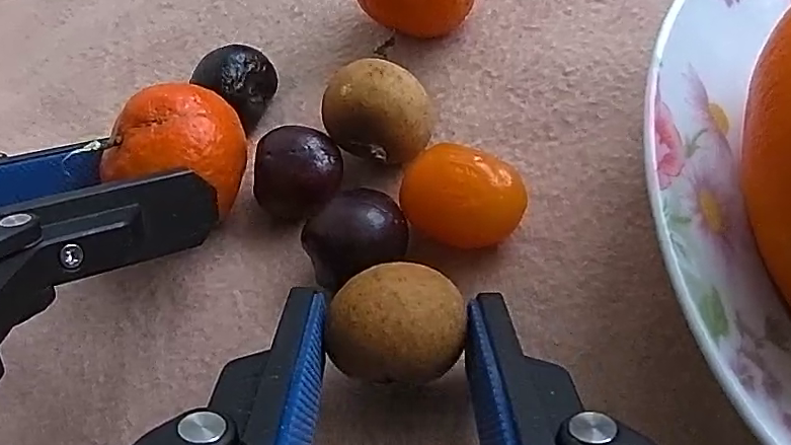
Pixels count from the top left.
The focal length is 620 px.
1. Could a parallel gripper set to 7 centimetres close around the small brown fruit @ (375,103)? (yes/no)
yes
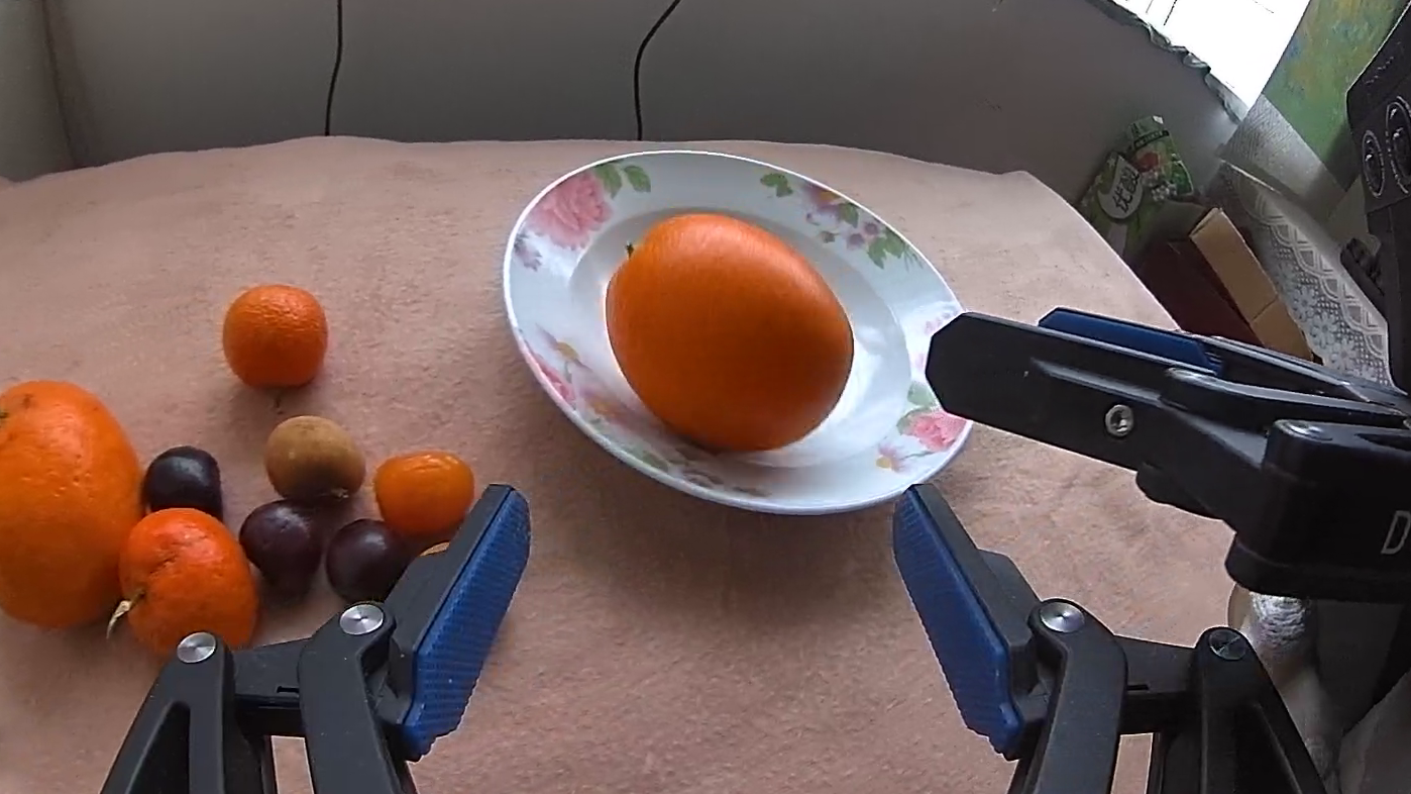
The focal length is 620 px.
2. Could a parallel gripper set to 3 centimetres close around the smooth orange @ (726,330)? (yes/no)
no
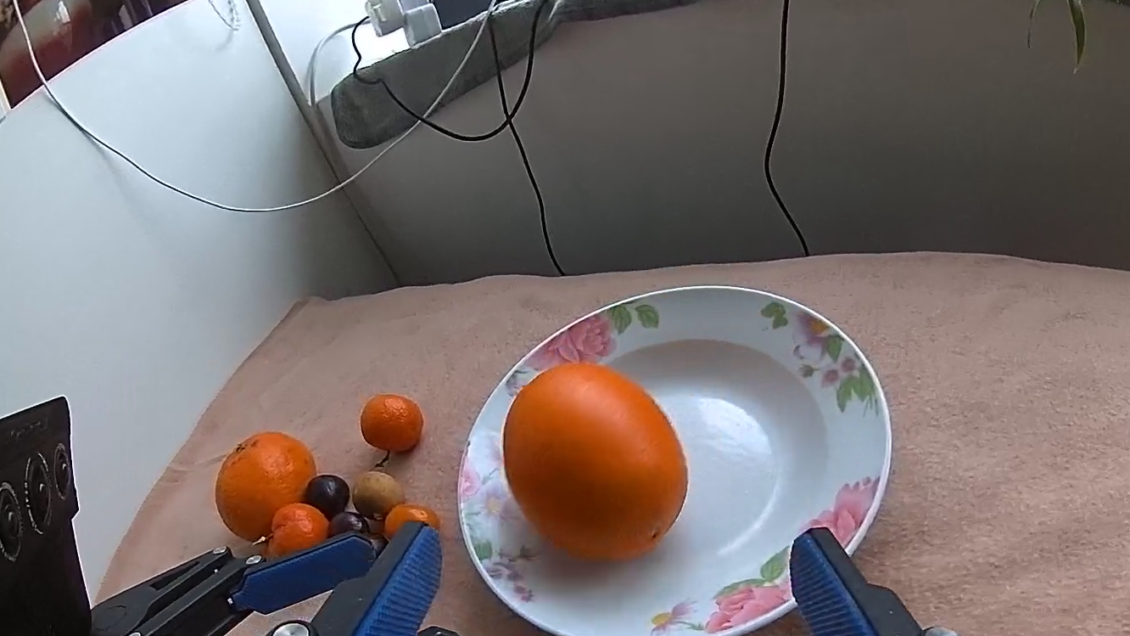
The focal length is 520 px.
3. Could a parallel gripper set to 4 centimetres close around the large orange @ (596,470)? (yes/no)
no
